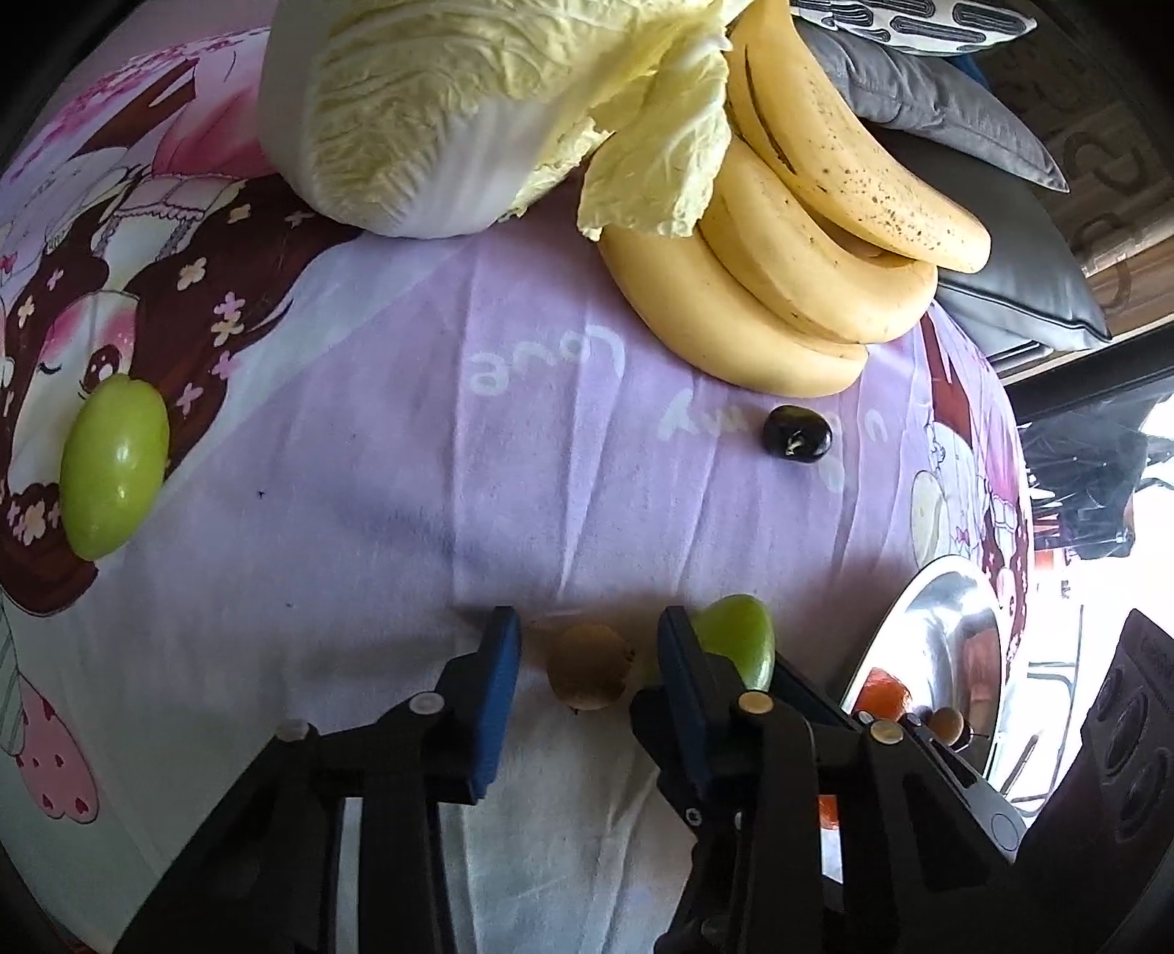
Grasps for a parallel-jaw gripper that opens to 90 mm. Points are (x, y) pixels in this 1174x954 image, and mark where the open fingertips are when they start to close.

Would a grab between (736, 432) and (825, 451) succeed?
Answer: Yes

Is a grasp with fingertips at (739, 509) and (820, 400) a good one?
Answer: No

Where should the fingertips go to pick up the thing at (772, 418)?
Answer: [[711, 429], [842, 462]]

